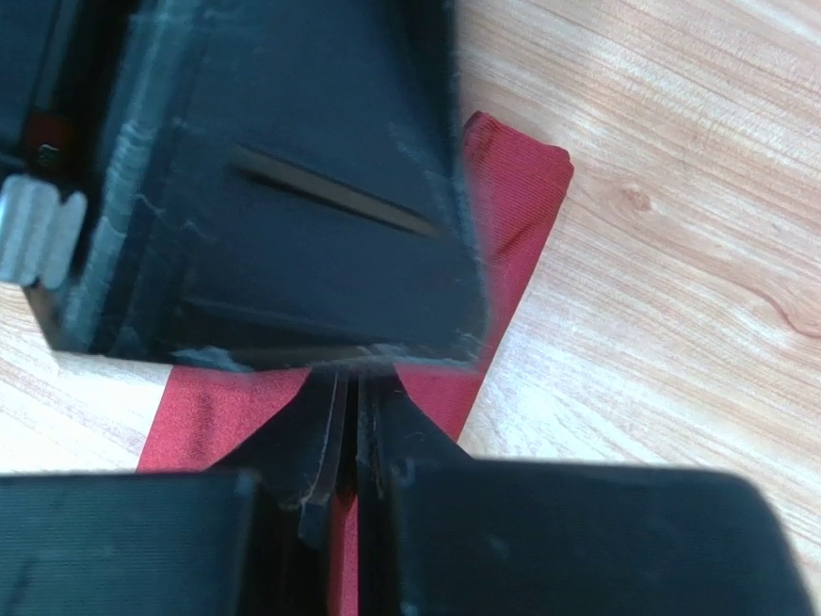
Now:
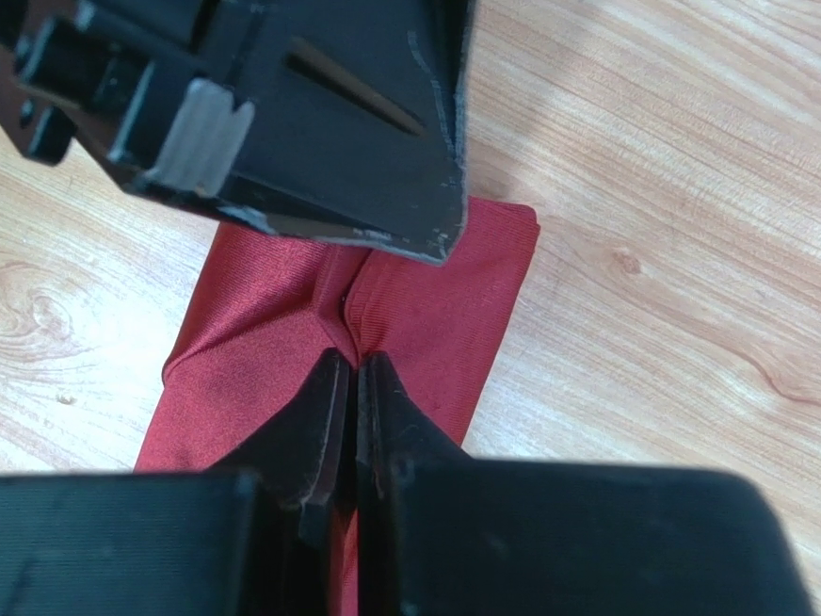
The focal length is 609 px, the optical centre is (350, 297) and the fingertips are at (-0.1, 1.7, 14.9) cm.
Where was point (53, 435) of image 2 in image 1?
[66, 386]
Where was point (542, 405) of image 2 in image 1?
[551, 347]
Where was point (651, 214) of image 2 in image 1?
[662, 148]
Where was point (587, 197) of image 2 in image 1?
[594, 133]
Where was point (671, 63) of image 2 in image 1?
out of view
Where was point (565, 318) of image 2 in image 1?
[573, 258]
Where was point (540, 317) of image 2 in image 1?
[548, 258]
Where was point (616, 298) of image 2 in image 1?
[625, 236]
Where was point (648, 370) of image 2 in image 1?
[658, 309]
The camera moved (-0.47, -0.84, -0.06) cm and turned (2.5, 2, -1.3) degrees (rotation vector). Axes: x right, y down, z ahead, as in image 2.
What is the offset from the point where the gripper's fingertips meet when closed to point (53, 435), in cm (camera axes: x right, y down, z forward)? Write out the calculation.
Match in image 1: (66, 386)
Lens distortion: small
Corrected for the turn = (66, 386) rotated by (-2.5, -2, 1.3) degrees = (35, 408)
Shift in y = 408 - 435 = -27 px
Pixels from centre = 408 - 297 = 111 px
Depth = (focal length * move down - pixels from centre * move ahead) / shift = (609 * (-0.84) - 111 * (-0.06)) / (-27) = (-511.56 - (-6.66)) / (-27) = -504.9 / (-27) = 18.7 cm
Right of the camera = (x - centre x) * depth / focal length = (53 - 350) * 18.7 / 609 = -9.1 cm
Down from the camera = (y - centre y) * depth / focal length = (435 - 297) * 18.7 / 609 = 4.2 cm
From the fingertips = (right, down, depth) - fingertips = (-9.1, 4.2, 18.7) - (-0.1, 1.7, 14.9) = (-9.0, 2.5, 3.8) cm
Is that point where the fingertips would close? no
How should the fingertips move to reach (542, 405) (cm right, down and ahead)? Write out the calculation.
Match in image 1: (551, 347)
Lens distortion: small
Corrected for the turn = (551, 347) rotated by (-2.5, -2, 1.3) degrees = (527, 377)
Shift in y = 377 - 405 = -28 px
Pixels from centre = 377 - 297 = 80 px
Depth = (focal length * move down - pixels from centre * move ahead) / shift = (609 * (-0.84) - 80 * (-0.06)) / (-28) = (-511.56 - (-4.8)) / (-28) = -506.76 / (-28) = 18.1 cm
Right of the camera = (x - centre x) * depth / focal length = (542 - 350) * 18.1 / 609 = 5.7 cm
Down from the camera = (y - centre y) * depth / focal length = (405 - 297) * 18.1 / 609 = 3.2 cm
From the fingertips = (right, down, depth) - fingertips = (5.7, 3.2, 18.1) - (-0.1, 1.7, 14.9) = (5.8, 1.5, 3.2) cm
Is that point where the fingertips would close? no
